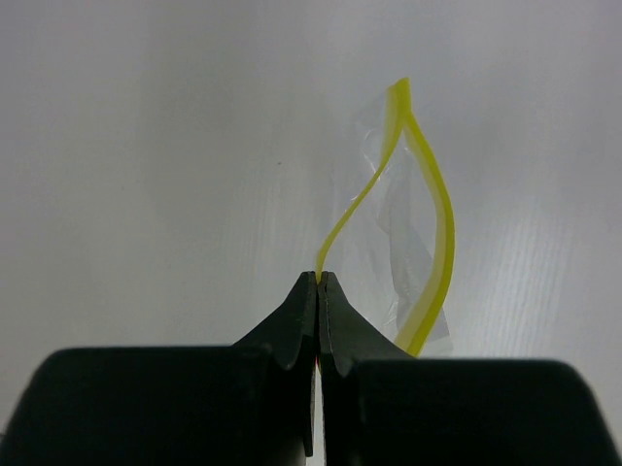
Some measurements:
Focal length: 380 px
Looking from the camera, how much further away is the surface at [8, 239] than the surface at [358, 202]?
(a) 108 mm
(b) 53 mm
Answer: b
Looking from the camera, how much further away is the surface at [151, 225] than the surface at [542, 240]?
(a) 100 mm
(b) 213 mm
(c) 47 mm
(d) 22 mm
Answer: c
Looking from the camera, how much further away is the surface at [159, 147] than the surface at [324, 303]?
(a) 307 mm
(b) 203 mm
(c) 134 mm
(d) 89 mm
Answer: b
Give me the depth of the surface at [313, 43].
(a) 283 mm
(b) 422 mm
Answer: a
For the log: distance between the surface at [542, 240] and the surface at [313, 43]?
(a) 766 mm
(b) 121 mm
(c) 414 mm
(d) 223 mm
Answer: d
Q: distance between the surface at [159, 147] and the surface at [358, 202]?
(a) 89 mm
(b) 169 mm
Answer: b
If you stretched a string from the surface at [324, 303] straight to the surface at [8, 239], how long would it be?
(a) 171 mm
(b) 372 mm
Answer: b
